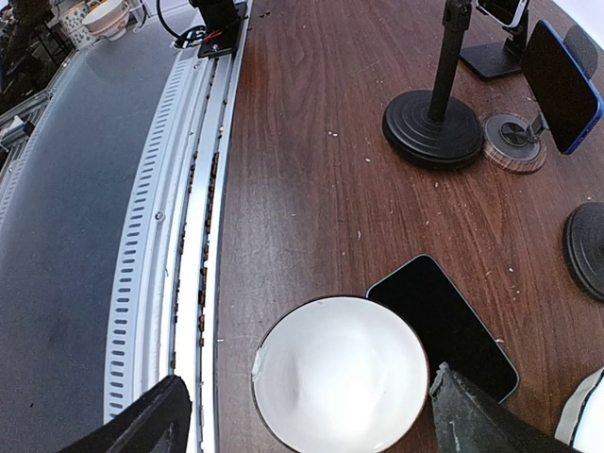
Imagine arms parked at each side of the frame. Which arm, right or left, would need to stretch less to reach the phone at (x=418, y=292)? Right.
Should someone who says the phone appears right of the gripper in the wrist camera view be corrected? No.
